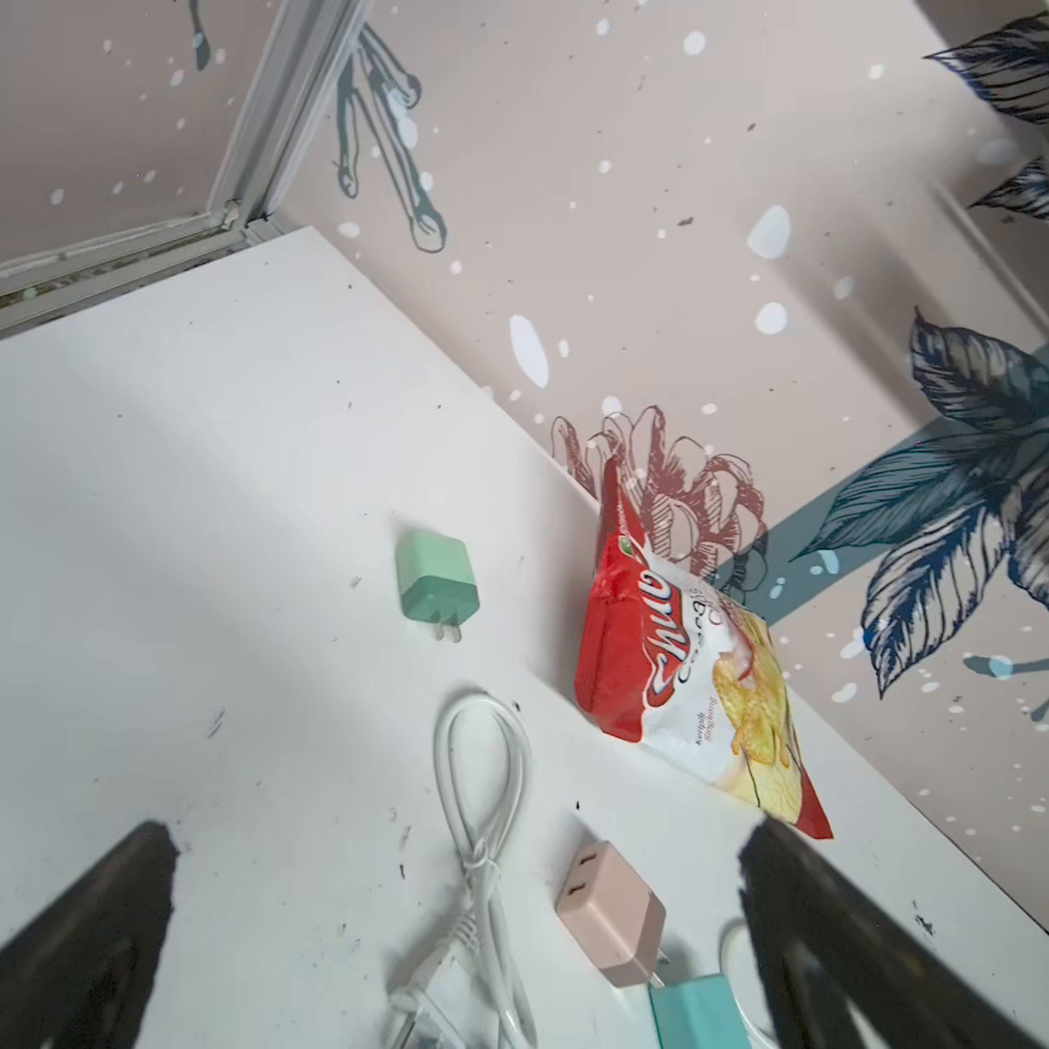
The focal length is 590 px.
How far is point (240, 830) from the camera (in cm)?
23.2
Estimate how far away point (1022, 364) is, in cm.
44.6
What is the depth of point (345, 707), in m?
0.288
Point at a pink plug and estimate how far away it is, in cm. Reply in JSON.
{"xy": [610, 913], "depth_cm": 28.6}
